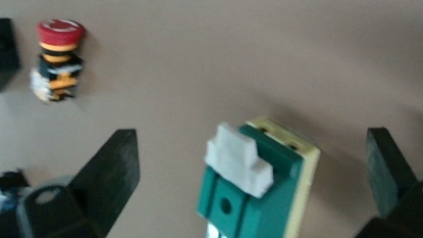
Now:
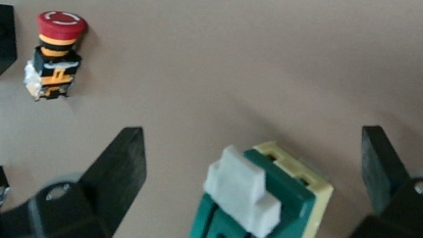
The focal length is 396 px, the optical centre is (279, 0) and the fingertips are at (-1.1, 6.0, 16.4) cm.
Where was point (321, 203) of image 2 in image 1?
[309, 164]
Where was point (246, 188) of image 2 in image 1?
[240, 156]
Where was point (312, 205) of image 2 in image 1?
[301, 166]
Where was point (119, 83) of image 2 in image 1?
[122, 80]
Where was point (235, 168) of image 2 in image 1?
[230, 140]
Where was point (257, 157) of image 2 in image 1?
[251, 130]
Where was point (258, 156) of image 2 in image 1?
[251, 130]
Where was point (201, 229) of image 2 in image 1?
[207, 196]
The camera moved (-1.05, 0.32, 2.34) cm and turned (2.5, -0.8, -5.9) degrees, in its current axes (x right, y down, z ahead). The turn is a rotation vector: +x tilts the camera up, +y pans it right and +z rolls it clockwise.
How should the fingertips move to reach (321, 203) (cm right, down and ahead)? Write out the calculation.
Same point in image 1: (309, 164)
Lens distortion: small
Without the rotation = (309, 164) rotated by (-2.5, 0.8, 5.9) degrees = (297, 187)
Shift in x = 297 − 321 = -24 px
Pixels from centre = 297 − 279 = 18 px
Depth = (focal length × move right − pixels from centre × move ahead) / shift = (396 × (-1.05) − 18 × 2.34) / (-24) = (-415.8 − 42.12) / (-24) = -457.92 / (-24) = 19.1 cm
Right of the camera = (x − centre x) × depth / focal length = (321 − 279) × 19.1 / 396 = 2.0 cm
Down from the camera = (y − centre y) × depth / focal length = (203 − 0) × 19.1 / 396 = 9.8 cm
From the fingertips = (right, down, depth) − fingertips = (2.0, 9.8, 19.1) − (-1.1, 6.0, 16.4) = (3.1, 3.8, 2.7) cm
Would the fingertips close on that exact spot? no
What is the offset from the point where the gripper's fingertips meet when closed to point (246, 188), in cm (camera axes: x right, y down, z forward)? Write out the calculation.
Same point in image 1: (240, 156)
Lens distortion: small
Without the rotation = (240, 156) rotated by (-2.5, 0.8, 5.9) degrees = (228, 171)
Shift in x = 228 − 246 = -18 px
Pixels from centre = 228 − 279 = -51 px
Depth = (focal length × move right − pixels from centre × move ahead) / shift = (396 × (-1.05) − (-51) × 2.34) / (-18) = (-415.8 − (-119.34)) / (-18) = -296.46 / (-18) = 16.5 cm
Right of the camera = (x − centre x) × depth / focal length = (246 − 279) × 16.5 / 396 = -1.4 cm
Down from the camera = (y − centre y) × depth / focal length = (188 − 0) × 16.5 / 396 = 7.8 cm
From the fingertips = (right, down, depth) − fingertips = (-1.4, 7.8, 16.5) − (-1.1, 6.0, 16.4) = (-0.3, 1.8, 0.1) cm
Would the fingertips close on that exact spot? no
